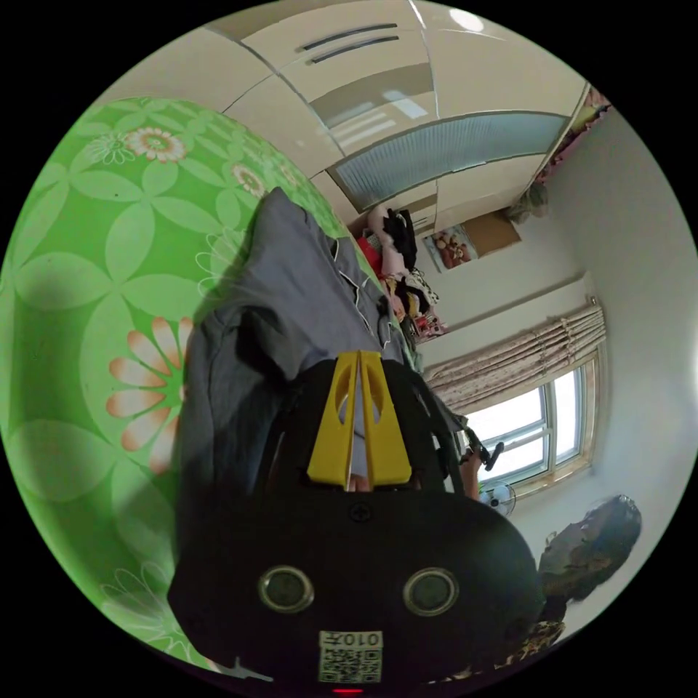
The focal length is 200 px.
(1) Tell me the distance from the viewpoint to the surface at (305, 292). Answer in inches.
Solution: It's roughly 9.5 in from the lens.
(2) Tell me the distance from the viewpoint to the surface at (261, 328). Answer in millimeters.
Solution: 132 mm, roughly.
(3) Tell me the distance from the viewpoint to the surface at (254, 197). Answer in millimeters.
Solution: 214 mm.
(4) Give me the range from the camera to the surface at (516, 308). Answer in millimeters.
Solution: About 1874 mm from the camera.
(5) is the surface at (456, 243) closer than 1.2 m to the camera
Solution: No
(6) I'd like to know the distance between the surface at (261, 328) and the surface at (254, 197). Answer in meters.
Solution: Roughly 0.229 m in a straight line.
